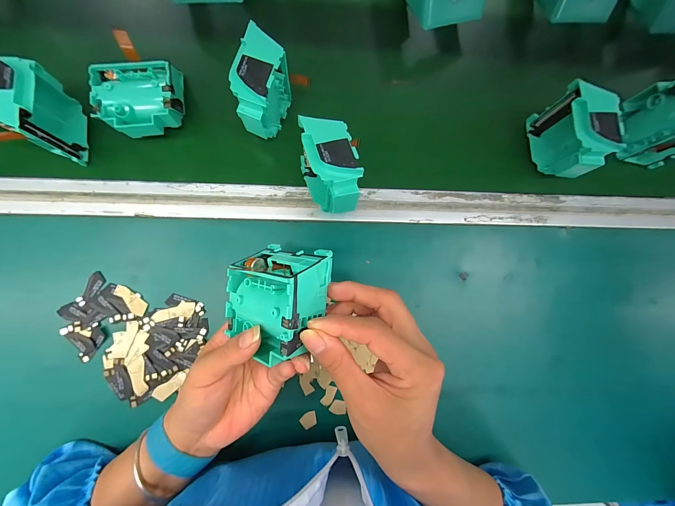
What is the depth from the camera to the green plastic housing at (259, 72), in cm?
29.7
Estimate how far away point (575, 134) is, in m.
0.288
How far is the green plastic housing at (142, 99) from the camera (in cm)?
30.0
